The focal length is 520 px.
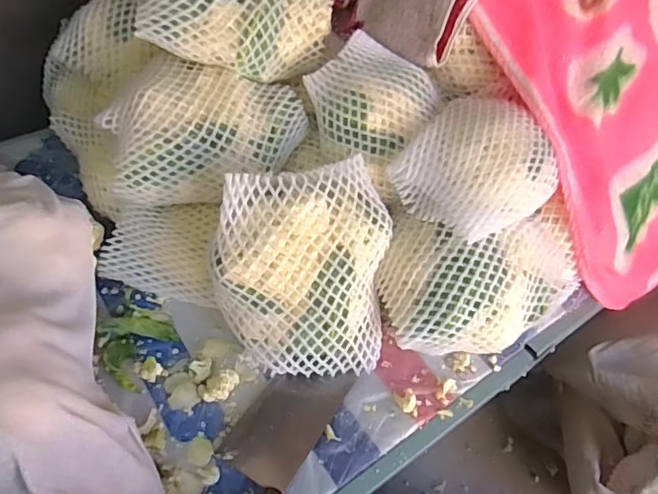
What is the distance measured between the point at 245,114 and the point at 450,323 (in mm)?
346

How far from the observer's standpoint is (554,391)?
1.00 m

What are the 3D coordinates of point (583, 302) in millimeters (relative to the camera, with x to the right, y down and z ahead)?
(352, 77, 720)

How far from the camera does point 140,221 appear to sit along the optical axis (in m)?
0.66

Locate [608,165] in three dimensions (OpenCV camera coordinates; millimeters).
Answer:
(378, -110, 703)

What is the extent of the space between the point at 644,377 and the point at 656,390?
2.6cm

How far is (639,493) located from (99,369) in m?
0.81

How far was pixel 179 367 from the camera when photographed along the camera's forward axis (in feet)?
2.02

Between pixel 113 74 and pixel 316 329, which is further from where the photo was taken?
pixel 113 74

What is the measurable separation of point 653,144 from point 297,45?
513mm

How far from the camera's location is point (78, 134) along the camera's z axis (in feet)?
2.37

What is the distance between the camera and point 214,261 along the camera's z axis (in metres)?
0.57

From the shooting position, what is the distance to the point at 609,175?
70.5cm

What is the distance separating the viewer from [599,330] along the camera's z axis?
39.74 inches

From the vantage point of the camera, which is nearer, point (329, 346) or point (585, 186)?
point (329, 346)

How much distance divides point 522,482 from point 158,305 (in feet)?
2.42

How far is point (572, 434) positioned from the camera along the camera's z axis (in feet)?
2.98

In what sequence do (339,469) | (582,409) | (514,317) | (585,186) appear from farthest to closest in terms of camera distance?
1. (582,409)
2. (585,186)
3. (514,317)
4. (339,469)

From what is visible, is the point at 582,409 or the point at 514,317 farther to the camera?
the point at 582,409

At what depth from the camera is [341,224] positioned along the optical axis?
0.58m

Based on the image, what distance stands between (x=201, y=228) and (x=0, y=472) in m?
0.35

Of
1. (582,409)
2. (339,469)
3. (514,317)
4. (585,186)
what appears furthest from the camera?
(582,409)

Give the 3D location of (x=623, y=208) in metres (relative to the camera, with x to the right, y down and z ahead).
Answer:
(0.408, -0.053, 0.722)
